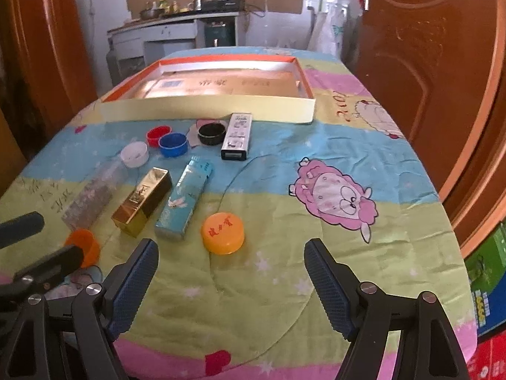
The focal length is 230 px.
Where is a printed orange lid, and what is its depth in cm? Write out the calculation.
Pixel: (221, 230)
Edges: (201, 236), (244, 230)
Size in pixels = sqrt((244 - 201)**2 + (236 - 230)**2) = 43 px
Physical size ~ 2.8 cm
Depth = focal length * physical size / size in pixels = 230 * 2.8 / 43 = 15.0 cm
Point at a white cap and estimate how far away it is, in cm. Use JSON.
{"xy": [135, 153], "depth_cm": 22.5}
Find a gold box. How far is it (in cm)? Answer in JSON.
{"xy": [131, 217], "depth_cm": 15.3}
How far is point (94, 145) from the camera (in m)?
0.257
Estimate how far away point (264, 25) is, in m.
1.736
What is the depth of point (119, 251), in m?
0.150
